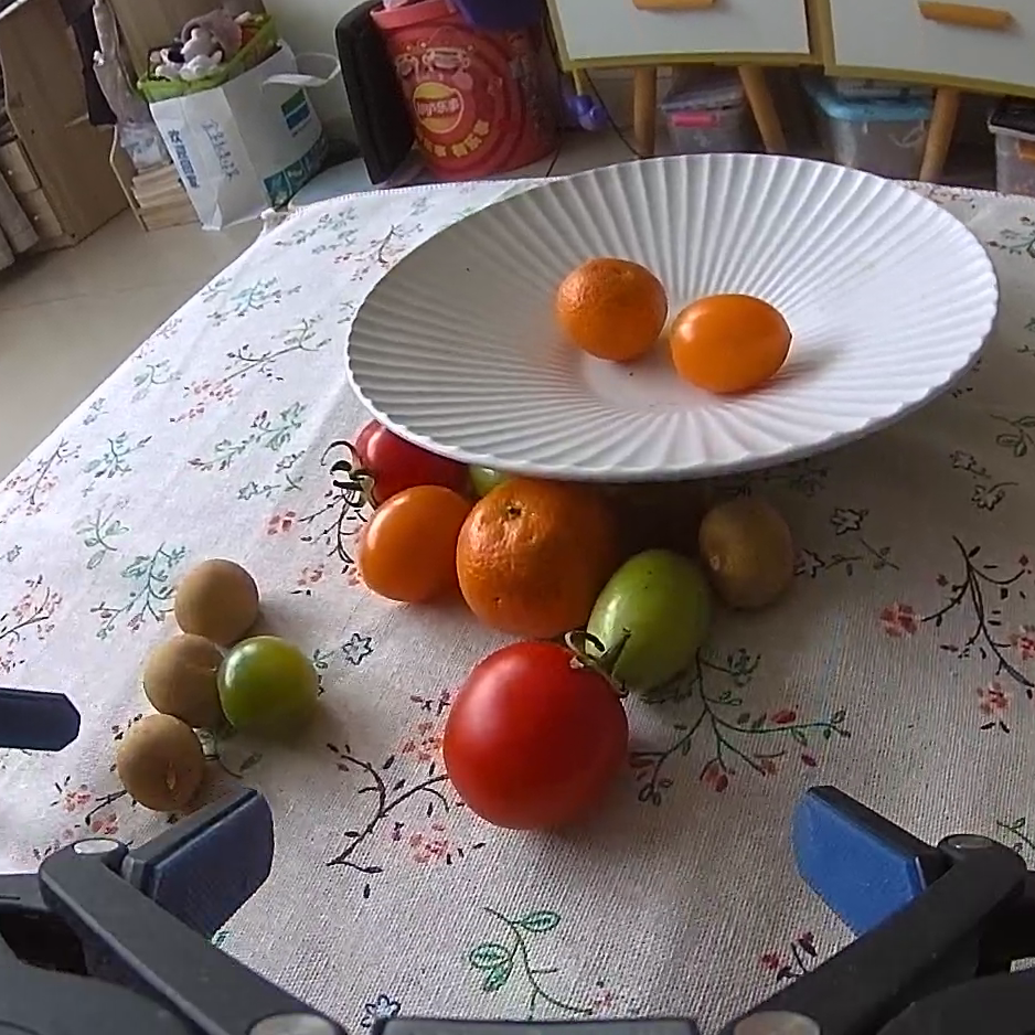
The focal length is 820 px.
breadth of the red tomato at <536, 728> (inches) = 1.5
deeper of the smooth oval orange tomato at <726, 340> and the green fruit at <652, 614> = smooth oval orange tomato
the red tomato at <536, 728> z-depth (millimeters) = 163
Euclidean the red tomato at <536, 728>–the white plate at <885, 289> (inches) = 7.3
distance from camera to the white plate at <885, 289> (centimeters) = 23.7
